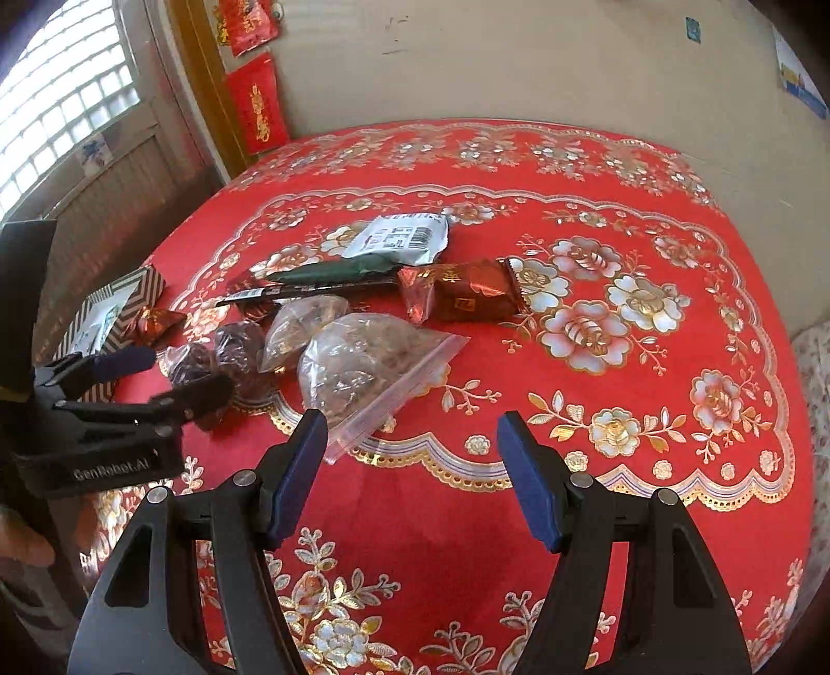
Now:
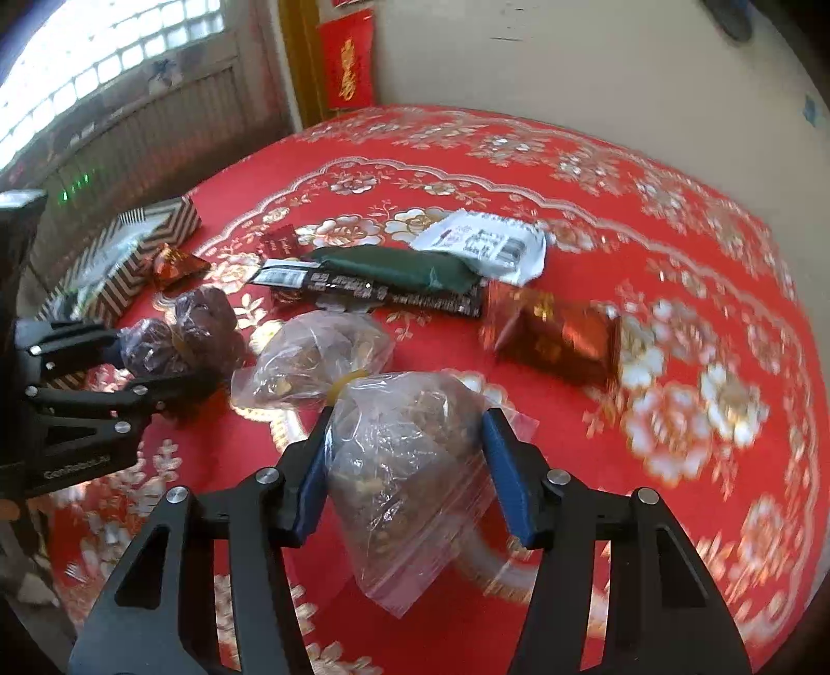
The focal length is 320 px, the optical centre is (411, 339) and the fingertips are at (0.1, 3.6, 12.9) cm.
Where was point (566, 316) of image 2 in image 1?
[470, 274]
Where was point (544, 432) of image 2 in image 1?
[472, 359]
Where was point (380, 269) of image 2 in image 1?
[321, 276]
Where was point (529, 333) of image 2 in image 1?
[446, 296]
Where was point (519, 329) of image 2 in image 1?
[438, 296]
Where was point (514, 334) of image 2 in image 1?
[436, 301]
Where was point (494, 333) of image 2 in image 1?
[421, 308]
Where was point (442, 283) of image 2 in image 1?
[369, 269]
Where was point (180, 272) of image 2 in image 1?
[164, 326]
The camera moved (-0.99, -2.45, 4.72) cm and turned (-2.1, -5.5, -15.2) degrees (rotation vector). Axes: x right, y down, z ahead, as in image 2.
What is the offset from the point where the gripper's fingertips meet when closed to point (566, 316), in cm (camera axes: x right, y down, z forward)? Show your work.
In image 1: (470, 274)
Lens distortion: too large to triangulate
Depth ≈ 13.2 cm
Right of the camera ≈ 7.0 cm
Down from the camera ≈ -1.1 cm
Offset = (right, down, depth) - fingertips = (7.0, -1.1, 13.2) - (0.1, 3.6, 12.9) = (6.9, -4.7, 0.3) cm
Between the fingers? no
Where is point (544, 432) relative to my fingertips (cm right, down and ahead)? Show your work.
In image 1: (472, 359)
Lens distortion: too large to triangulate
Depth ≈ 12.8 cm
Right of the camera ≈ 5.9 cm
Down from the camera ≈ 4.1 cm
Offset = (right, down, depth) - fingertips = (5.9, 4.1, 12.8) - (0.1, 3.6, 12.9) = (5.8, 0.5, -0.1) cm
Between the fingers? no
